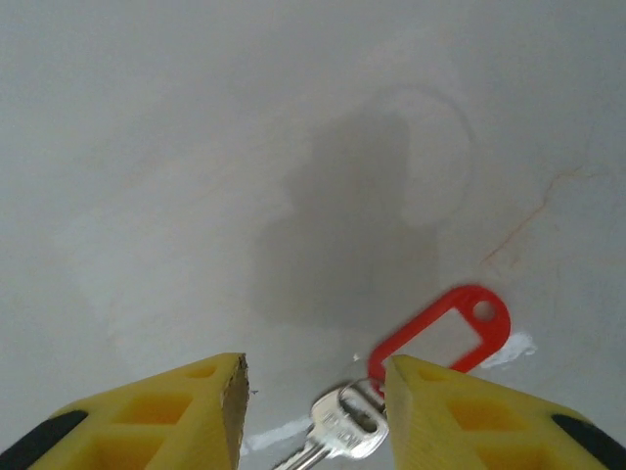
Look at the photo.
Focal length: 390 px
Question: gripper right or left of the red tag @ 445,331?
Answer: left

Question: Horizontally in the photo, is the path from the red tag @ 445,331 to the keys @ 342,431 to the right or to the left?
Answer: left

